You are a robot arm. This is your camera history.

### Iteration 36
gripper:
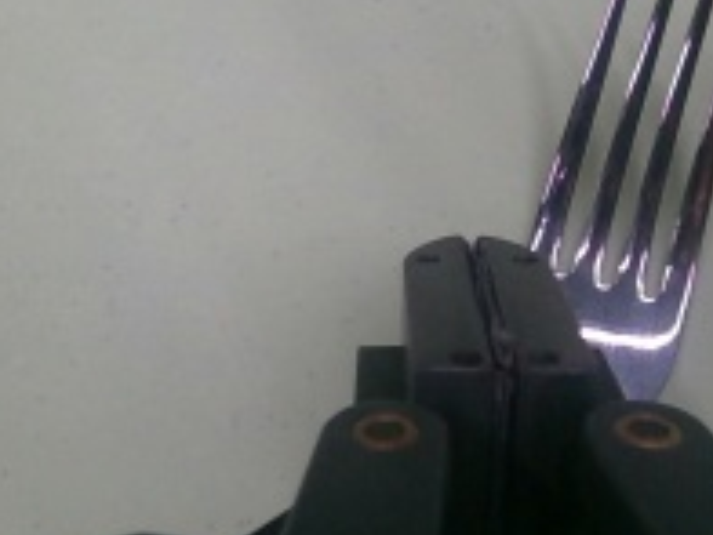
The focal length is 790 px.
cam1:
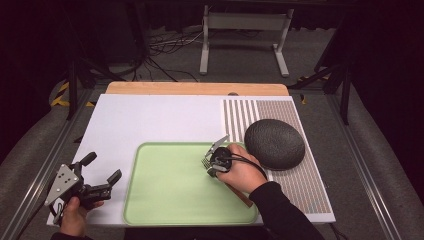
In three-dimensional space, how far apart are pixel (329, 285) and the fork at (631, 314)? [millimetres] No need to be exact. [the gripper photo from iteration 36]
Around 46 mm.

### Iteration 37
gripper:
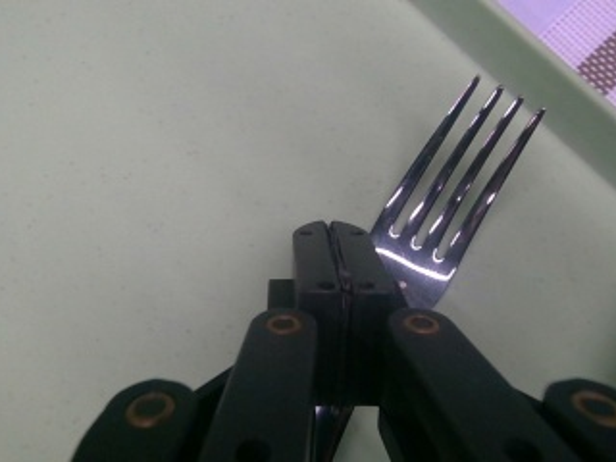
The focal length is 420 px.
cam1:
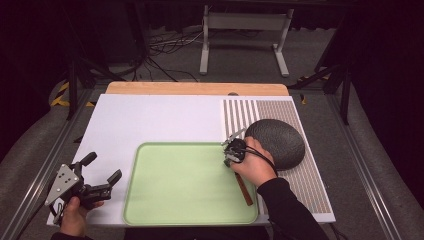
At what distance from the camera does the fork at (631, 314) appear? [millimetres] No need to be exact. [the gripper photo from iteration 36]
Around 97 mm.
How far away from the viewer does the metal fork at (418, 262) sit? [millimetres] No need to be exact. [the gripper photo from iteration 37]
Around 101 mm.
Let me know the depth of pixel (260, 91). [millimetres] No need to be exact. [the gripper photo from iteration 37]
Around 122 mm.
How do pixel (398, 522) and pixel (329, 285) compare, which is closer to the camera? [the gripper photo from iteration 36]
Pixel (398, 522).
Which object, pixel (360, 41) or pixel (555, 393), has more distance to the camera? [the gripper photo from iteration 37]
Pixel (360, 41).
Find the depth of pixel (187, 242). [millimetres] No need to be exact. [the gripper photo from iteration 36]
Around 127 mm.
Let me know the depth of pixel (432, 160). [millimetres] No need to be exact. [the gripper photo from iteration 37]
Around 119 mm.
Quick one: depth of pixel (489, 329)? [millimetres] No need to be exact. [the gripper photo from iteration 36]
Around 82 mm.
